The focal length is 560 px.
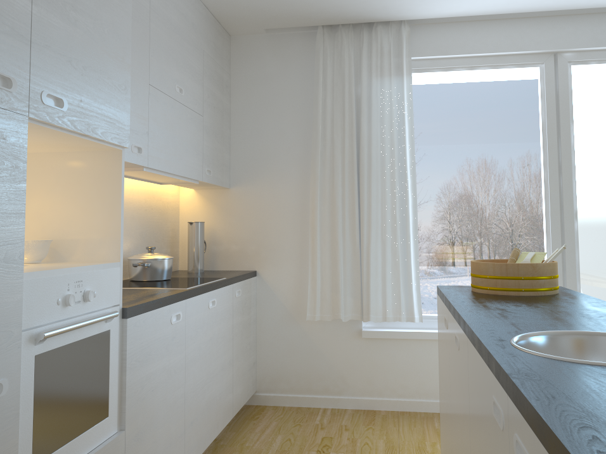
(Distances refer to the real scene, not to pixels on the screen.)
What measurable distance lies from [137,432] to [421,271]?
2366mm

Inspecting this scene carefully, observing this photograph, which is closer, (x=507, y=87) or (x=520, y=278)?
(x=520, y=278)

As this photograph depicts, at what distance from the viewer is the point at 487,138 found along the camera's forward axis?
3929 millimetres

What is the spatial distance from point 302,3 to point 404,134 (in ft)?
3.66

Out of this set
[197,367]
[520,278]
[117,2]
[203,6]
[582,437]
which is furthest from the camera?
[203,6]

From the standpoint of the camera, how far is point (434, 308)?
13.1ft

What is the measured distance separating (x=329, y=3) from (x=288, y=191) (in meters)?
1.32

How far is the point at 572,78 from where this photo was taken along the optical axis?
3.84 meters

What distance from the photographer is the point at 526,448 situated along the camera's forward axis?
0.96 m

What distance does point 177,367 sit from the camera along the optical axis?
2608 millimetres

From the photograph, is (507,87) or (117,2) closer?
(117,2)

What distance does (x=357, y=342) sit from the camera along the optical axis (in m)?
3.97

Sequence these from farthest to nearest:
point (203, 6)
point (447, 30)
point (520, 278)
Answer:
1. point (447, 30)
2. point (203, 6)
3. point (520, 278)

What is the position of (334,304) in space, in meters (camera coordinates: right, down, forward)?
(0.22, 0.53, 3.90)

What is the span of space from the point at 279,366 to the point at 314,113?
182cm

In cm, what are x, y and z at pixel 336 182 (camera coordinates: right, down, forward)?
(23, -31, 392)

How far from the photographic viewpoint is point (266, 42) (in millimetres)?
4096

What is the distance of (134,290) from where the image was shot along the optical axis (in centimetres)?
273

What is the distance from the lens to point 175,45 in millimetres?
3078

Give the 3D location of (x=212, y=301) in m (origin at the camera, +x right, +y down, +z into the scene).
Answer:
(-0.50, 0.41, 3.15)

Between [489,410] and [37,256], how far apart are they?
1.58 metres

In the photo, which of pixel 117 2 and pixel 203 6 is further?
pixel 203 6

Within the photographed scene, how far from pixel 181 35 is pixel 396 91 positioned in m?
1.55
